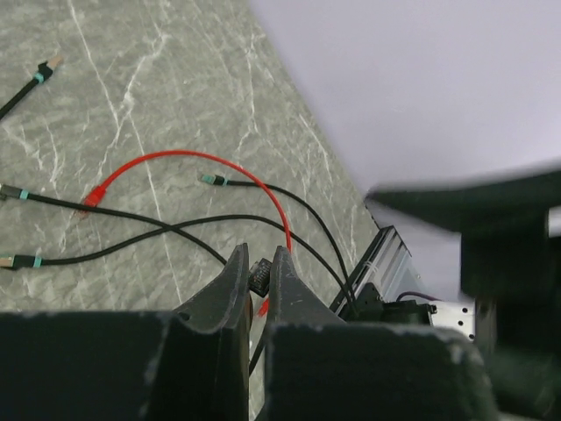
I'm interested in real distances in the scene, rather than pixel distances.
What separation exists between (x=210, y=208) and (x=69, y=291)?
202 mm

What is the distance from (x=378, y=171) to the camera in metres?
0.77

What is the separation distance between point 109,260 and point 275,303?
0.34 metres

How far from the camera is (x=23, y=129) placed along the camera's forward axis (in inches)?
13.93

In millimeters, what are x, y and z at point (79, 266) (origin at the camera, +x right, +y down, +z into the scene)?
(-207, 55, 352)

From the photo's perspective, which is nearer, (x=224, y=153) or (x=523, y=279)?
(x=523, y=279)

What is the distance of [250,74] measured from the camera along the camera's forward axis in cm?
62.9

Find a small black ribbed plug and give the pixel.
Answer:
(259, 277)

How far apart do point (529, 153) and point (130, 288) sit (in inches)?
26.48

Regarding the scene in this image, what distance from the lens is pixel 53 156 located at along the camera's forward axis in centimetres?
36.6

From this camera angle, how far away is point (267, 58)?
68.1 cm

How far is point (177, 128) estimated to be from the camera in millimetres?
485

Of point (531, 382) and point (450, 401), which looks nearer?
point (450, 401)

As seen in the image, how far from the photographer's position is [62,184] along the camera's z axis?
364 millimetres

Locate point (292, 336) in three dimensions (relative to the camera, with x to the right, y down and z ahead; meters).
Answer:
(0.001, 0.012, 0.033)

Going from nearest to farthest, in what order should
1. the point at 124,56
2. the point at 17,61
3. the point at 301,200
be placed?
the point at 17,61, the point at 124,56, the point at 301,200

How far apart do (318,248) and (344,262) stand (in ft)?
0.25

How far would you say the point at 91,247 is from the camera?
0.37 m

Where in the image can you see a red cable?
[178,153]
